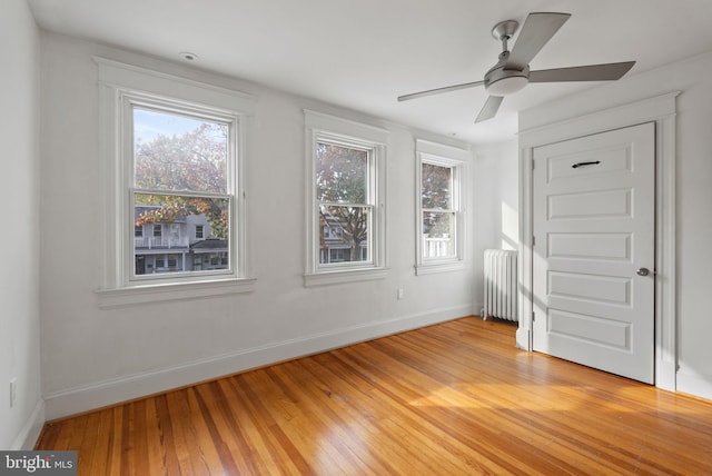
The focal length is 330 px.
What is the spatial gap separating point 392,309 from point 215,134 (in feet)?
9.06

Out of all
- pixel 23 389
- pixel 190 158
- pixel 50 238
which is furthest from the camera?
pixel 190 158

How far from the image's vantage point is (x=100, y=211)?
2.38 m

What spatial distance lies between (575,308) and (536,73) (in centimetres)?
230

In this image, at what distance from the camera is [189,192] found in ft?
9.02

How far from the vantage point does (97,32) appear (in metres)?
2.25

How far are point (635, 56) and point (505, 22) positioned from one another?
1264 millimetres

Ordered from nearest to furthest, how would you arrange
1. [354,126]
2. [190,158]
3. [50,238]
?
[50,238]
[190,158]
[354,126]

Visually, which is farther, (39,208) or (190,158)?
(190,158)

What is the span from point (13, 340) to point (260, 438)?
56.2 inches

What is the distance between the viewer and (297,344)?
3330mm

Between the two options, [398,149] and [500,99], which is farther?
[398,149]

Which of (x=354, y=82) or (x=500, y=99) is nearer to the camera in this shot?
(x=500, y=99)

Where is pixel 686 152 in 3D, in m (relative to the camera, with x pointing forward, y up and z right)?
(2.59, 0.67, 2.59)

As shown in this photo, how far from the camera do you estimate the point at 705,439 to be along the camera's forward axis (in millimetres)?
2006

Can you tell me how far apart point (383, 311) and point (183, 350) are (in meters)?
2.19

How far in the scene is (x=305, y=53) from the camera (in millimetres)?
2527

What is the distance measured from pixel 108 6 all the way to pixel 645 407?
4456mm

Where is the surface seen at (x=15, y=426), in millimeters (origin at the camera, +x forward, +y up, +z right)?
(1728, -987, -1784)

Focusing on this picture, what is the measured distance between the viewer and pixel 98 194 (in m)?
2.38

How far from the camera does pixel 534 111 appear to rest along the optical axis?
3502 mm

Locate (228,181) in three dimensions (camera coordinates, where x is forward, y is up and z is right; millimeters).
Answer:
(3002, 511, -1158)

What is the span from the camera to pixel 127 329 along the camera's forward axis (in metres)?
2.49
